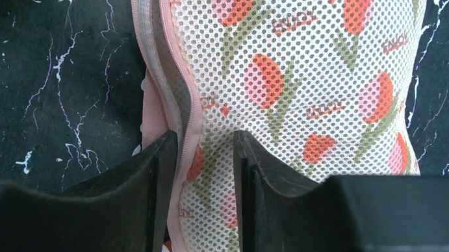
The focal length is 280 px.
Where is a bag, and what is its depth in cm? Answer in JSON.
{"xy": [277, 26], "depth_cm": 14.3}
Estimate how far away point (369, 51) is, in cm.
15.1
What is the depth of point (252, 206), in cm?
8.9
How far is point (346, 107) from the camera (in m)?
0.157
